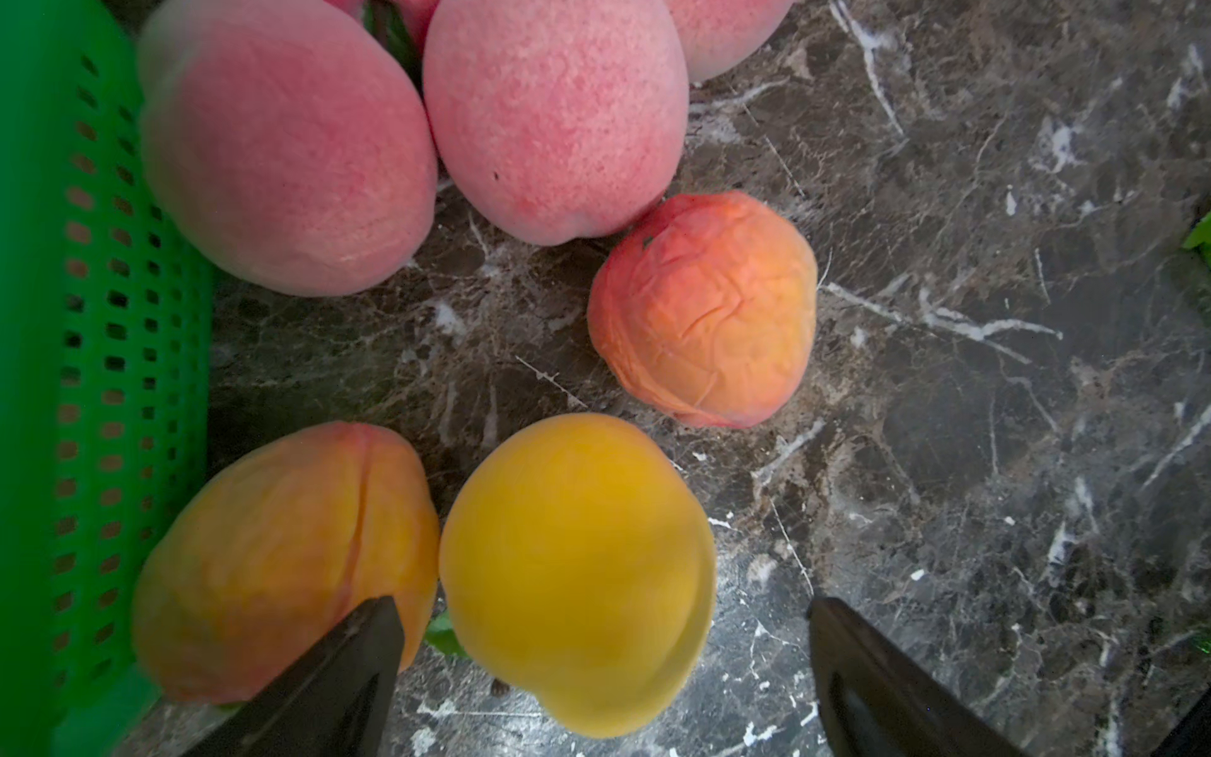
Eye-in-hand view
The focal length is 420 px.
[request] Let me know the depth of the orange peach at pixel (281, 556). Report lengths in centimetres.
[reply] Somewhere near 9.9 cm.
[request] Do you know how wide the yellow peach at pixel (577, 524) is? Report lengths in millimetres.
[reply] Something like 77 mm.
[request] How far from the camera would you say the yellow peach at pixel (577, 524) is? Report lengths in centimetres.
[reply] I'd estimate 10.2 cm.
